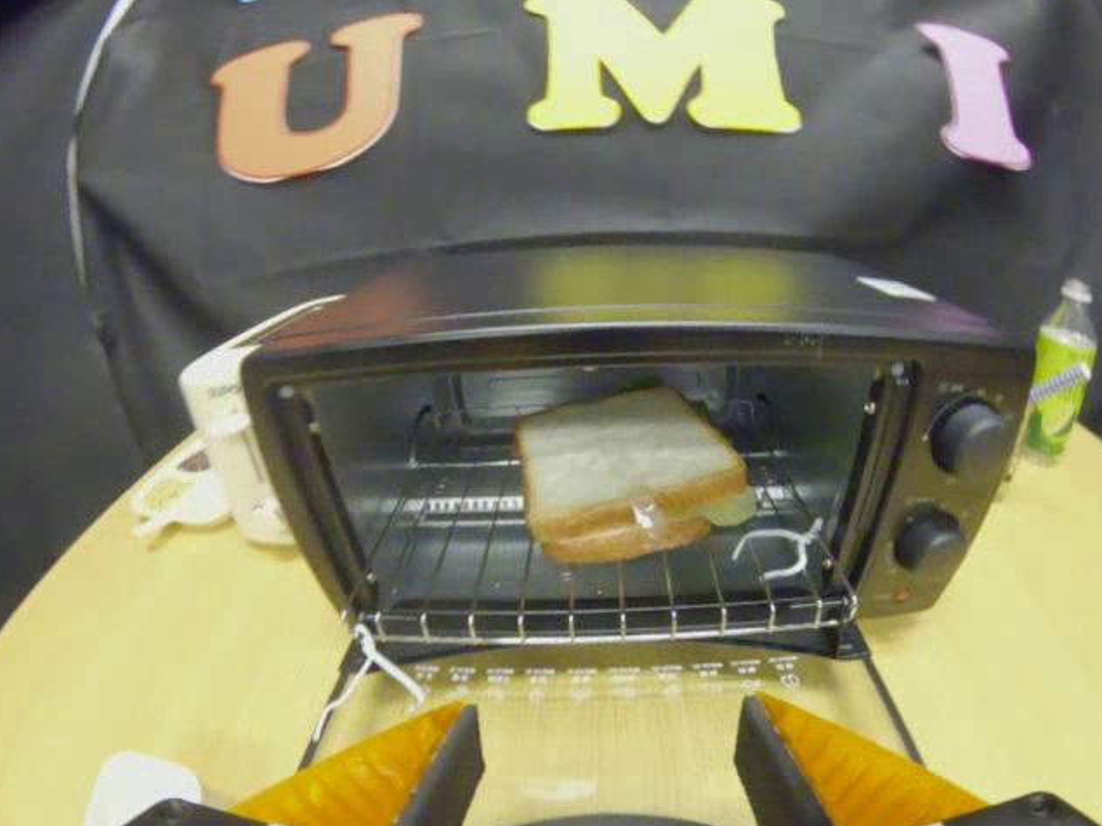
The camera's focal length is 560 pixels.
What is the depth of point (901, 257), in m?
0.64
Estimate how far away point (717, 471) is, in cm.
26.1
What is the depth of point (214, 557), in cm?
35.8
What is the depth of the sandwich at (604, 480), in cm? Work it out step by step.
Real size ≈ 10.6 cm
Opposite edges: (525, 498), (735, 452)
Size in the image = sqrt((735 - 525)^2 + (498 - 452)^2) = 215 px
Distance = focal length * real size / size in the image = 560 * 10.6 / 215 = 27.6 cm
